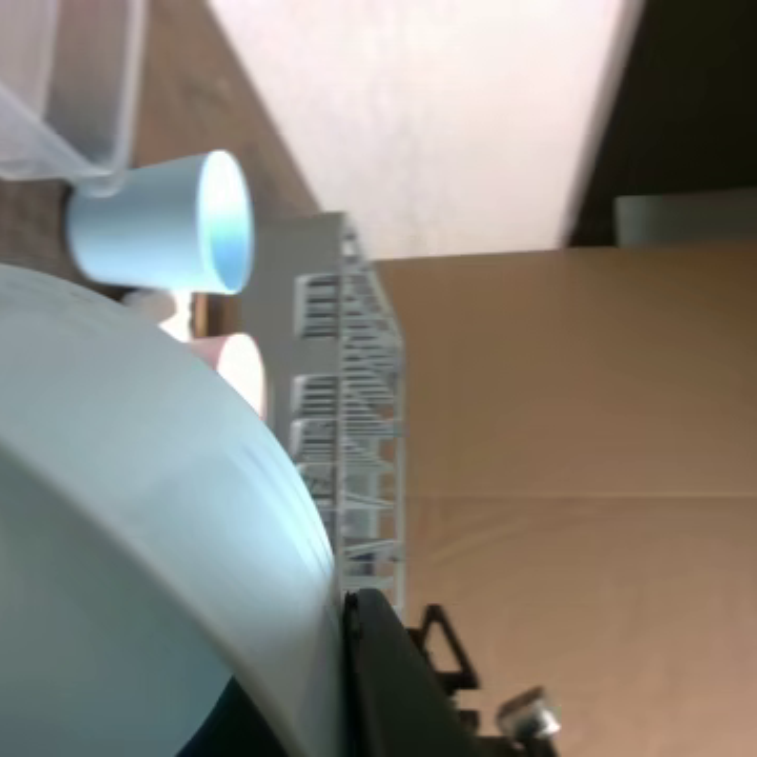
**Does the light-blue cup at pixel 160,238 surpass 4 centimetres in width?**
yes

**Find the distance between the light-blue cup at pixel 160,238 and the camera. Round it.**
35 centimetres

